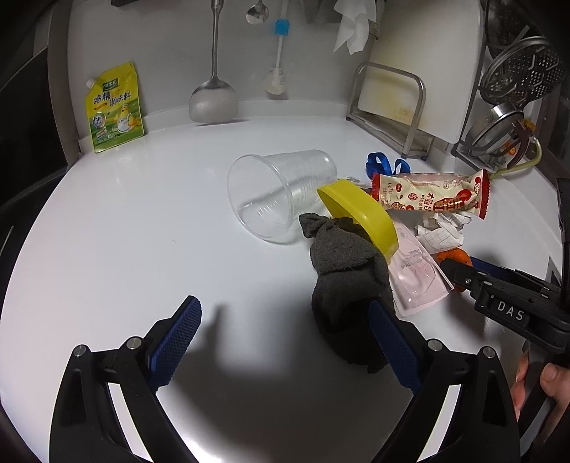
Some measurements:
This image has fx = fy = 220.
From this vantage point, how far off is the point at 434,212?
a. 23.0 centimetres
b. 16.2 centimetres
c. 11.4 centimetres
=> b. 16.2 centimetres
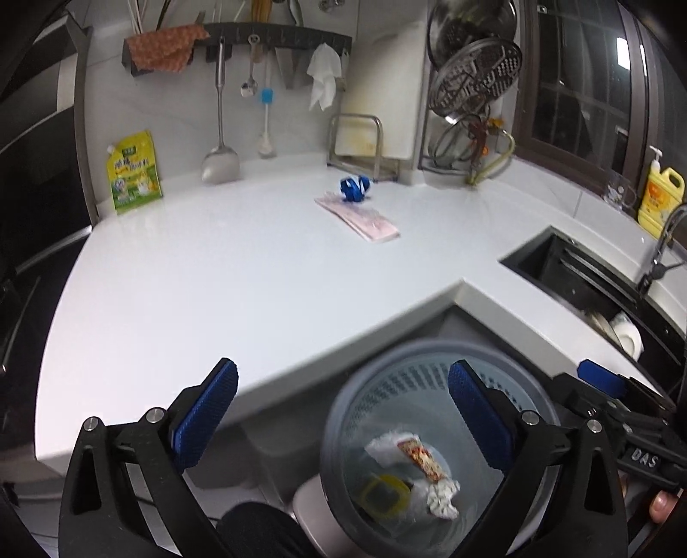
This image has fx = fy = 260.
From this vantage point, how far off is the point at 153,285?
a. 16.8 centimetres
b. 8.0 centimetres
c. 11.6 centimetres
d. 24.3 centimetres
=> d. 24.3 centimetres
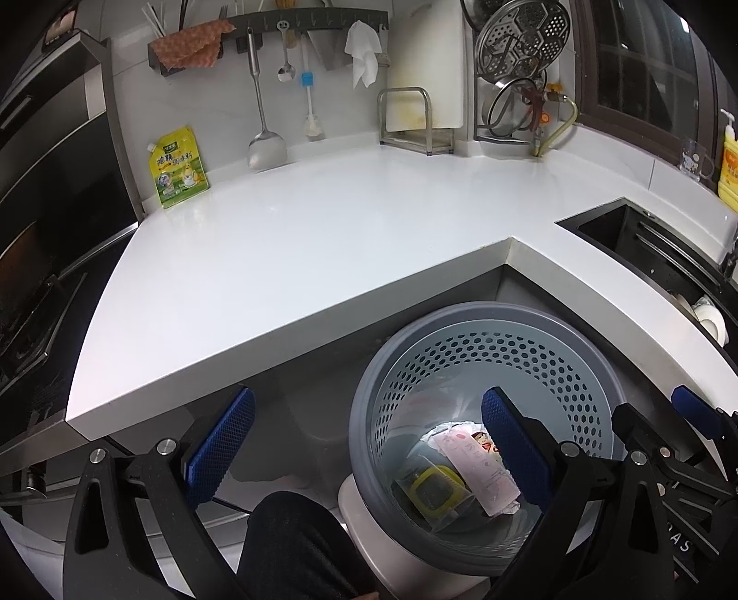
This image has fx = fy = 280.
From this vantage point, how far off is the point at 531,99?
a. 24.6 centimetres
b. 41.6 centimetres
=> b. 41.6 centimetres
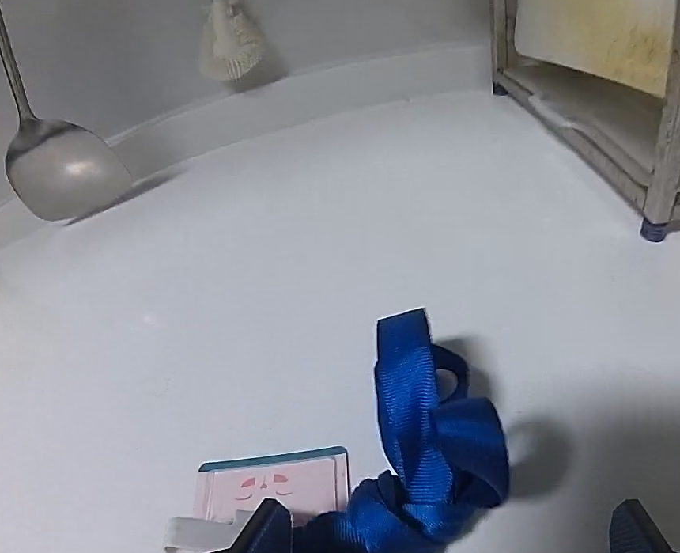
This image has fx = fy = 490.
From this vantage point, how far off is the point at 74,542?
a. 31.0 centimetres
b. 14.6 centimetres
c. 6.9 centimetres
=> b. 14.6 centimetres
